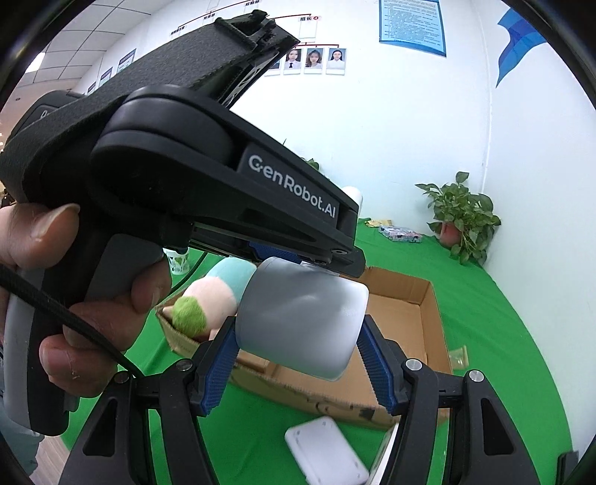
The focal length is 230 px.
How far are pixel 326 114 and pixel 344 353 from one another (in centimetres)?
142.5

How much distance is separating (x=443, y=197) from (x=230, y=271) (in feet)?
3.710

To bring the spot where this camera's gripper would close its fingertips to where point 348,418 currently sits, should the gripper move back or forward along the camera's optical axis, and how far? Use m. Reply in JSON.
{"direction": "forward", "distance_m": 0.120}

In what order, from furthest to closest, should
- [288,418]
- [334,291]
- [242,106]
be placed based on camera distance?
[242,106] → [288,418] → [334,291]

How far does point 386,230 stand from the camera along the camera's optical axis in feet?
3.602

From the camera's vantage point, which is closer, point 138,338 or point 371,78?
point 138,338

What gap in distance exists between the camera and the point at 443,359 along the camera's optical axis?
30.3cm

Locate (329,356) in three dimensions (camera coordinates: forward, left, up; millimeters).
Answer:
(105, -15, -49)

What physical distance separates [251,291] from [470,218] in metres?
1.181

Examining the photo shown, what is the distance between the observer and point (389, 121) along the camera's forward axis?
42.44 inches

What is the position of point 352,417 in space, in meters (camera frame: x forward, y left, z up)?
(0.246, -0.071, -0.214)

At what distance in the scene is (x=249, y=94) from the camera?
1.295m

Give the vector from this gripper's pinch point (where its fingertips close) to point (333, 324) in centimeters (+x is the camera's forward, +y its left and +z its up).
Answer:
(-2.2, -1.5, 0.4)

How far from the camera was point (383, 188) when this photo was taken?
4.096 feet

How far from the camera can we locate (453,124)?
931 millimetres

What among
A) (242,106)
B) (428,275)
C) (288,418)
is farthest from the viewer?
(242,106)

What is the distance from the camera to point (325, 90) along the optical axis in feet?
3.707

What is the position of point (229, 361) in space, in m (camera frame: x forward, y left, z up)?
(0.095, 0.032, -0.048)

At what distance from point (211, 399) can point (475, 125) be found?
1.560 metres

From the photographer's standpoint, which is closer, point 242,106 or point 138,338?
point 138,338

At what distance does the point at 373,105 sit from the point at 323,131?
13.73 inches

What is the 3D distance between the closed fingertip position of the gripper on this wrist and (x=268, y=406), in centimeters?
23.6

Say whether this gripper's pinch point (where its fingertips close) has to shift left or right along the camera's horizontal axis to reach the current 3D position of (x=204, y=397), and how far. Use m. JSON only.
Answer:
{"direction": "left", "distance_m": 0.033}

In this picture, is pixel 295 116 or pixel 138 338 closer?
pixel 138 338

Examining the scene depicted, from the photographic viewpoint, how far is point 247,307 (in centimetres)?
11.2

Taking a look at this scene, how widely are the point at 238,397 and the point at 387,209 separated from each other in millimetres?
1281

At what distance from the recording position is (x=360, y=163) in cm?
124.1
